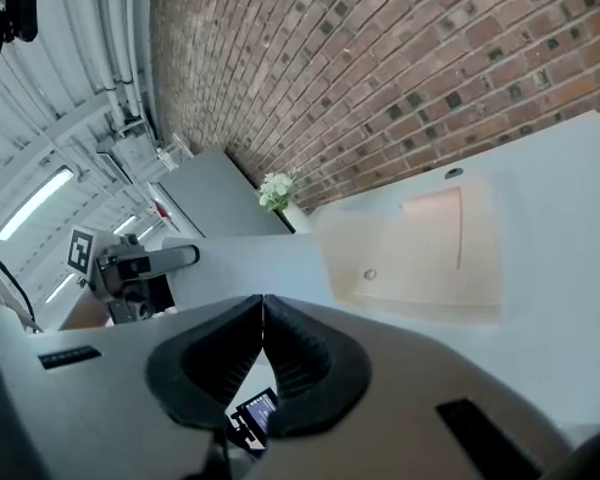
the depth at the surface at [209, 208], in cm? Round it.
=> The image puts the surface at [209, 208] at a depth of 107 cm.
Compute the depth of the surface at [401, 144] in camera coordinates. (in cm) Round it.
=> The surface at [401, 144] is at a depth of 57 cm.
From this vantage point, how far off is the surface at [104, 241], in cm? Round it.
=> From the lens, the surface at [104, 241] is about 16 cm away.
